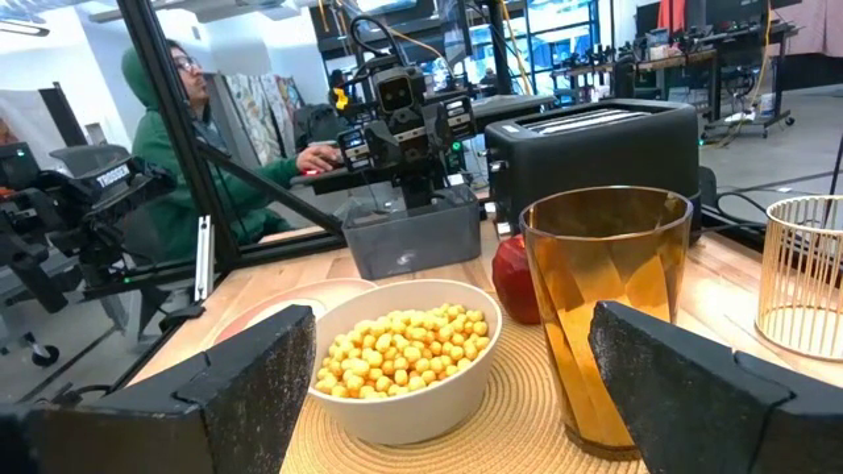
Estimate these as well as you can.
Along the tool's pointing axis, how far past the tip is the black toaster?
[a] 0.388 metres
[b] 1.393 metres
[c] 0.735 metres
a

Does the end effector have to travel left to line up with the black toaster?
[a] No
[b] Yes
a

